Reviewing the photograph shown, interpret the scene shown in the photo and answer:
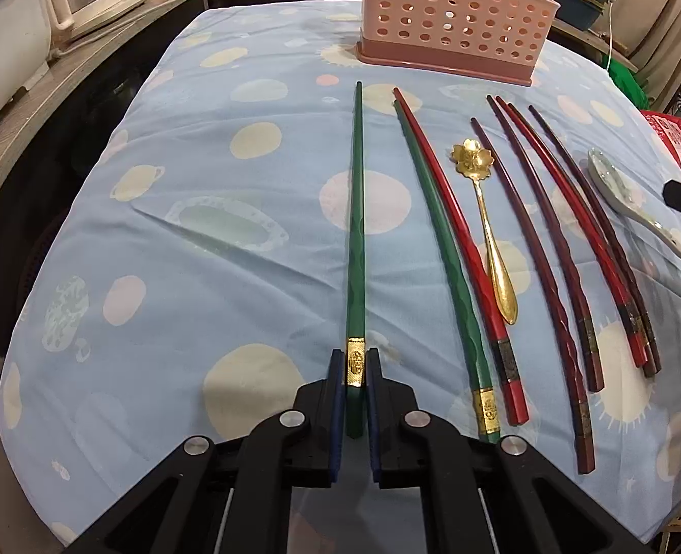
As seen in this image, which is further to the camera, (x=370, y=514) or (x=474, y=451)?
(x=370, y=514)

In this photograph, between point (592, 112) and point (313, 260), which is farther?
point (592, 112)

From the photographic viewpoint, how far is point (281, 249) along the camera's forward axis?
5.91 inches

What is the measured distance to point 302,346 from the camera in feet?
0.42

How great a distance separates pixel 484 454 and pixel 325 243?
115 mm

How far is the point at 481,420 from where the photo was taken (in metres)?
0.11

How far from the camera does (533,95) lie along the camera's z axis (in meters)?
0.23

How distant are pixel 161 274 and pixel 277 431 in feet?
0.38

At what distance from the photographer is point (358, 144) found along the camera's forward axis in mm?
184

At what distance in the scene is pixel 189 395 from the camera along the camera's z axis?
4.68 inches

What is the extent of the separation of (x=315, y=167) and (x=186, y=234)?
0.271ft

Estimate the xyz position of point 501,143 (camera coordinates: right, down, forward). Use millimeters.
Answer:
(115, -97, 191)

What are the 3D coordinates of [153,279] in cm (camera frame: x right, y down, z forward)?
(-9.8, 0.1, 14.3)

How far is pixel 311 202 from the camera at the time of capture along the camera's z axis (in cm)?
16.3

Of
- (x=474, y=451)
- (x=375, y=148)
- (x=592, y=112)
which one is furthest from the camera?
(x=592, y=112)

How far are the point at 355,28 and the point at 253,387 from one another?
38.6 centimetres

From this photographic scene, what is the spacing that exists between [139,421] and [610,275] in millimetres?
270

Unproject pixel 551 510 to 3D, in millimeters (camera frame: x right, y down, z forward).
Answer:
(45, 51, 42)

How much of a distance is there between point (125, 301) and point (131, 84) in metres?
0.52

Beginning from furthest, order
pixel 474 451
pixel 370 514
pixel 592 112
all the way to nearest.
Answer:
pixel 592 112, pixel 370 514, pixel 474 451

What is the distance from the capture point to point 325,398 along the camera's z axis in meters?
0.09

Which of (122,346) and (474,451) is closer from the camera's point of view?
(474,451)

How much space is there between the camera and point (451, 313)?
0.445ft
